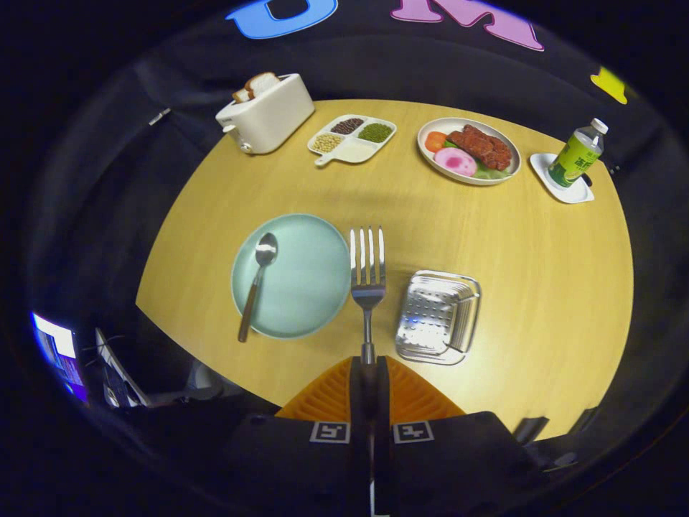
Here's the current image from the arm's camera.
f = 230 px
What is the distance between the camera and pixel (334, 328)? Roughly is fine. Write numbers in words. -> thirteen inches
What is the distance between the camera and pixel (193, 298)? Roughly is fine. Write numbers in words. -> sixteen inches
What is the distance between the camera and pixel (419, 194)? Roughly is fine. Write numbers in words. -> fourteen inches
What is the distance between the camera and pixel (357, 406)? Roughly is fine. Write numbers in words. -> three inches
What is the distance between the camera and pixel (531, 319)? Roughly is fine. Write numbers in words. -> ten inches
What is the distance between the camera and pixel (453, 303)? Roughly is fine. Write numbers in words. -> eleven inches
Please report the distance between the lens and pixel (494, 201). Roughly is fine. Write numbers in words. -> thirteen inches
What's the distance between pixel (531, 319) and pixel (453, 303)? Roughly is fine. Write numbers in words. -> five inches
